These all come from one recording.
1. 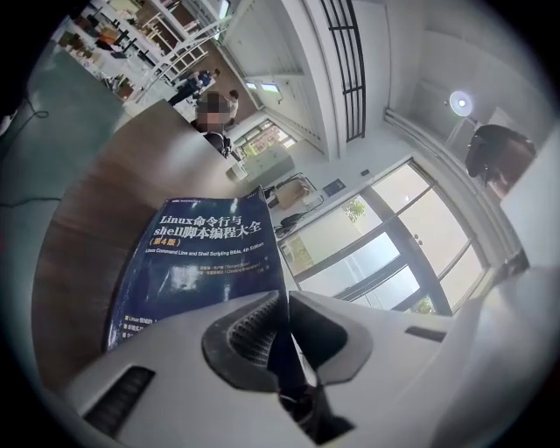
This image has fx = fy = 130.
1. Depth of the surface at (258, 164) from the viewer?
3.26 metres.
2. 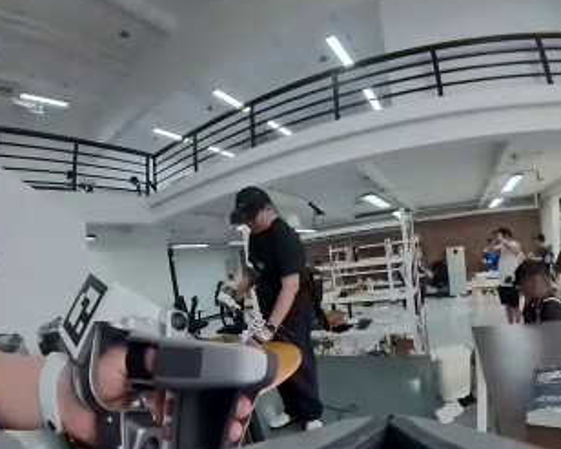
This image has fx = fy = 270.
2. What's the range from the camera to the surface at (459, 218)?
5.60 metres.
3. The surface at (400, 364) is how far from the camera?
2.51 metres.
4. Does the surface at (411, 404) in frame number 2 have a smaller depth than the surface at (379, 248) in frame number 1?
Yes.
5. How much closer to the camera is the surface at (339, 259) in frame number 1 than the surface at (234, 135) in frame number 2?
2.08 metres.
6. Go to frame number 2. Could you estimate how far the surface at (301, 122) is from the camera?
3.97 metres.
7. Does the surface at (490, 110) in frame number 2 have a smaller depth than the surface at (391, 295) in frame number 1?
No.
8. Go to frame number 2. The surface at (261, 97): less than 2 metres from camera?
No.
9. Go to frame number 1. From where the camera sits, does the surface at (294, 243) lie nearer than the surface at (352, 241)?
No.
